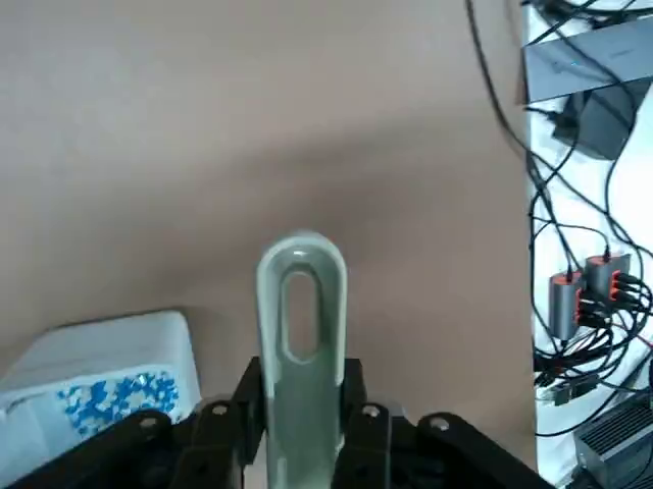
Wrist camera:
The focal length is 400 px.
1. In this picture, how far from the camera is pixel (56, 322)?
Estimated at 0.396 m.
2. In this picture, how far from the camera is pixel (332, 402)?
Estimated at 0.150 m.
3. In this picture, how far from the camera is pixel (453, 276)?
Estimated at 0.524 m.
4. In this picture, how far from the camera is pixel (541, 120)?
Estimated at 0.496 m.
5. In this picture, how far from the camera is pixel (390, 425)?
Estimated at 0.102 m.
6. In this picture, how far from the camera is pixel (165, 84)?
Estimated at 0.365 m.
